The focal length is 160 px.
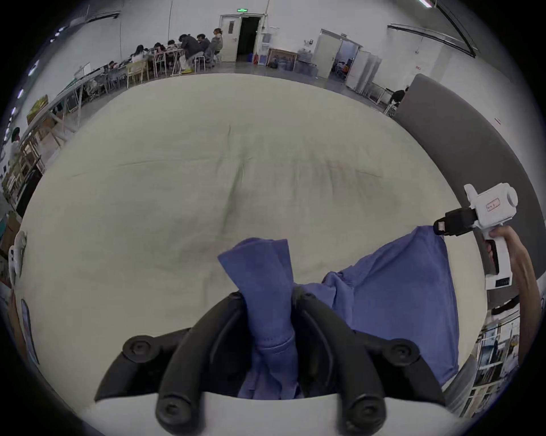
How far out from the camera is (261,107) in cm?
40.4

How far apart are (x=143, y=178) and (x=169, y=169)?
5.2cm

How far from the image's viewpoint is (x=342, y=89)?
3.952 m

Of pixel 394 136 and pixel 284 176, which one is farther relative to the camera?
pixel 394 136

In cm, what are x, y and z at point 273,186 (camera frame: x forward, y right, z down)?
(25.5, 0.2, -5.1)

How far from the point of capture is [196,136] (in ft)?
0.926

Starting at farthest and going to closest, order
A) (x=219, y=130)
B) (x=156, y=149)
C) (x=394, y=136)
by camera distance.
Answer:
(x=394, y=136) → (x=219, y=130) → (x=156, y=149)

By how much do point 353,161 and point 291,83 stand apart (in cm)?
71.3

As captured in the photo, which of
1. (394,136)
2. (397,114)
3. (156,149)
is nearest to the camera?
(156,149)

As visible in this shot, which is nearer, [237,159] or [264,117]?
[237,159]

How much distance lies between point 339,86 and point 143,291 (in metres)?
6.856

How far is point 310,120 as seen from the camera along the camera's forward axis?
0.411 m

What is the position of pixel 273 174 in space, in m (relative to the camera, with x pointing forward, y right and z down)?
(0.266, 0.000, -0.074)

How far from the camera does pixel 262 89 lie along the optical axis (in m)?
0.529

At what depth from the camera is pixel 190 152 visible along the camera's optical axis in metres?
0.259

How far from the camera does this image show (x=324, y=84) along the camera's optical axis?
3.717 meters

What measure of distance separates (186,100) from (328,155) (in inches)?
19.21

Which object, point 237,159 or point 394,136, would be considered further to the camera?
point 394,136

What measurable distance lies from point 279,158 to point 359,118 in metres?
0.569

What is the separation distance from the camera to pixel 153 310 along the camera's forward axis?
0.461ft

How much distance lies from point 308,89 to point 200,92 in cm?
56.8

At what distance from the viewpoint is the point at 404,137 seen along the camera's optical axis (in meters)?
0.650

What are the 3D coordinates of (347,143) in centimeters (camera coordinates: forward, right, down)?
(38.1, 20.5, -20.8)
